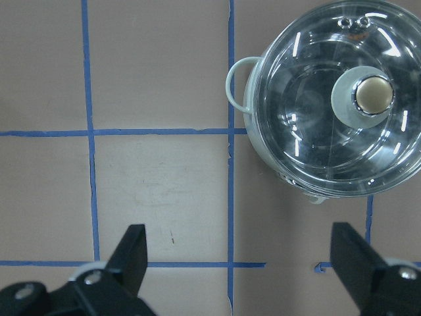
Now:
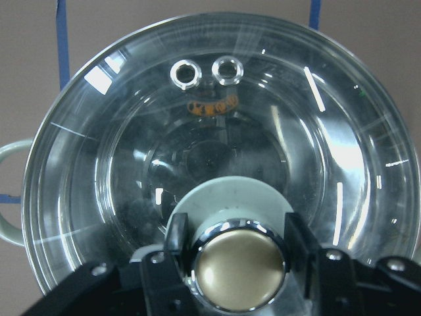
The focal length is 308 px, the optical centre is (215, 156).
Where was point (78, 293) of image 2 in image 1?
on the gripper
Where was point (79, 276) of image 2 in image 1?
on the gripper
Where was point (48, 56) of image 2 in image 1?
[221, 42]
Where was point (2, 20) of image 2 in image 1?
[197, 23]
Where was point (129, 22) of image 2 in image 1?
[268, 19]
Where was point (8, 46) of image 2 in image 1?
[199, 37]
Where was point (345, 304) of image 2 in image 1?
on the gripper
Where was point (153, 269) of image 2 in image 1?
on the gripper
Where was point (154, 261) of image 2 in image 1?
on the gripper
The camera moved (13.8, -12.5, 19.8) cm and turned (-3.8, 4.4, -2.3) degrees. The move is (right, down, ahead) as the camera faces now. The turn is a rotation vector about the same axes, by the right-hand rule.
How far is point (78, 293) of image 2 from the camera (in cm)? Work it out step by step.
Same point in image 1: it moves with the camera, so can't triangulate
Depth by eye ≈ 9.4 cm
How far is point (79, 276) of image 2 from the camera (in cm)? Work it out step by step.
Same point in image 1: it moves with the camera, so can't triangulate
Depth by eye ≈ 9.9 cm
